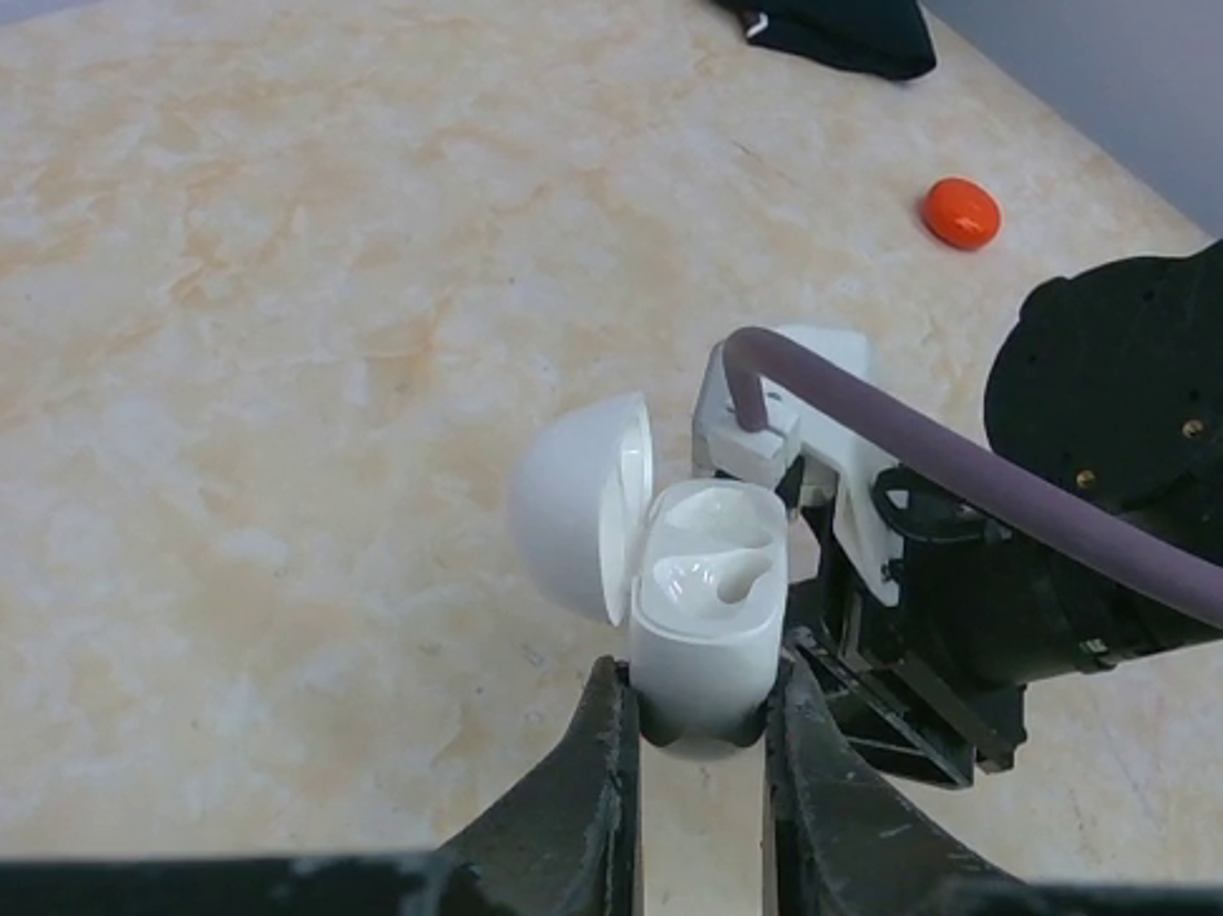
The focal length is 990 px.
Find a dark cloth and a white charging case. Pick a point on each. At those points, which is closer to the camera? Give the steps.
Dark cloth: at (841, 11), depth ≈ 64.4 cm
White charging case: at (685, 564), depth ≈ 12.8 cm
Compare the depths: 12.8 < 64.4
Answer: white charging case
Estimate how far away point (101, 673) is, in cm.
32.9
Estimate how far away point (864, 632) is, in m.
0.275
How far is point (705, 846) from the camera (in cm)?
36.5
